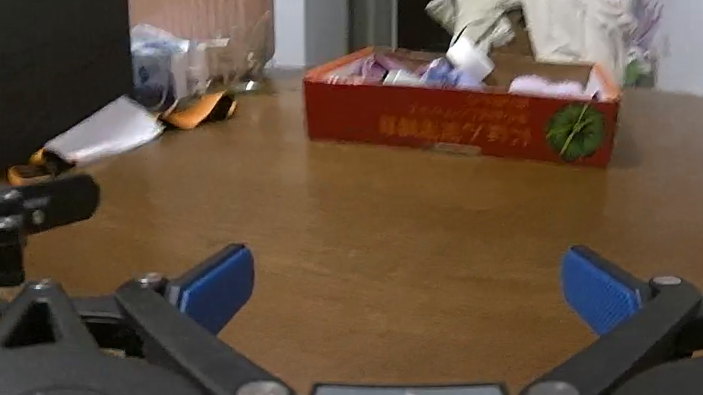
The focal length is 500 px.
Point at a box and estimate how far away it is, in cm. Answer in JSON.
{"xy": [487, 120], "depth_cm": 47.7}
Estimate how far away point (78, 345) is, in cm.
5.8
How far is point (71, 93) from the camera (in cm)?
49.2
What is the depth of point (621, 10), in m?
1.251
